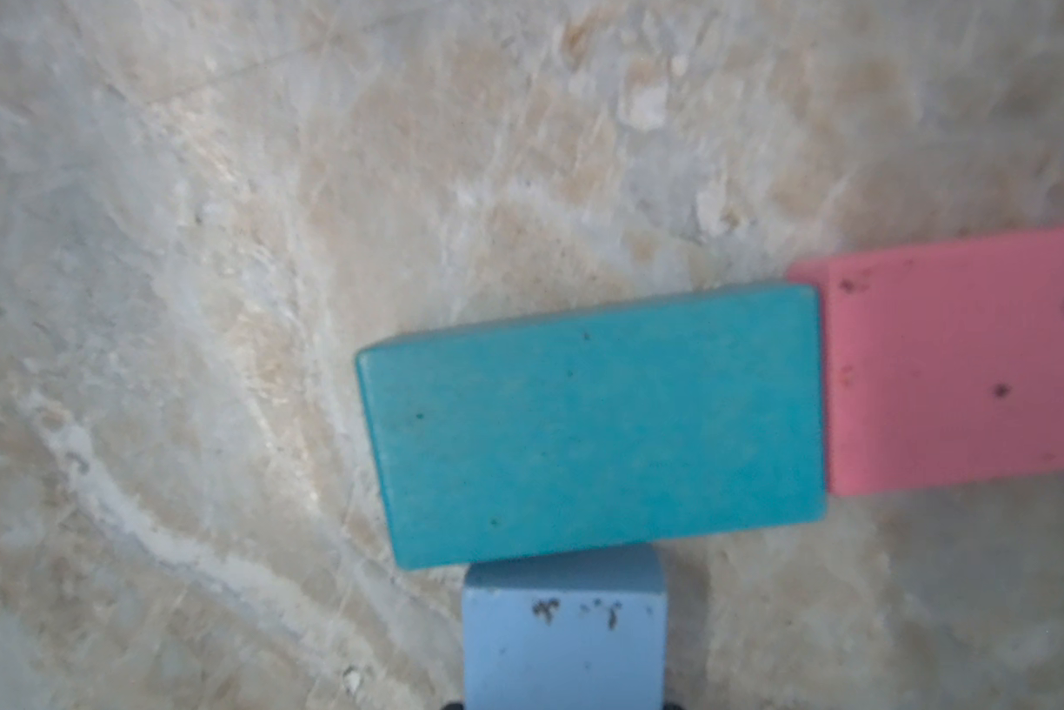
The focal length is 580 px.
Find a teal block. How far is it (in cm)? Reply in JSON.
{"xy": [608, 424], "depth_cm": 7.7}
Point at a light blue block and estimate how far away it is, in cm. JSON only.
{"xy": [562, 619], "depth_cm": 8.0}
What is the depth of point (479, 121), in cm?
8.2
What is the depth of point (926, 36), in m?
0.08
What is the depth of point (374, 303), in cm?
8.8
